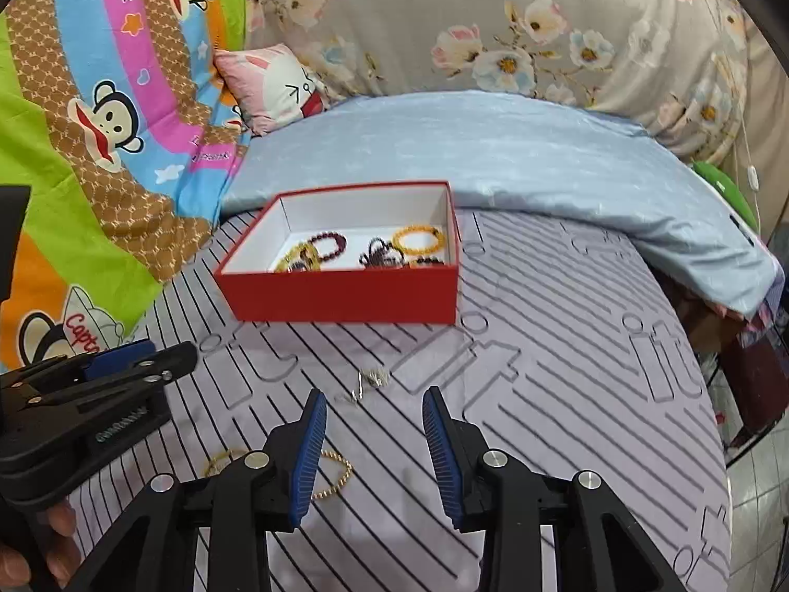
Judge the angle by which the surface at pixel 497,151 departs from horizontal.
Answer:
1 deg
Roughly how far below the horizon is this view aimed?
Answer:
43 deg
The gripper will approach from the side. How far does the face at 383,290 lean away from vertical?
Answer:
0 deg
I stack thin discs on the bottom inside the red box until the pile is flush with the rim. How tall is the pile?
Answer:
6.2 centimeters
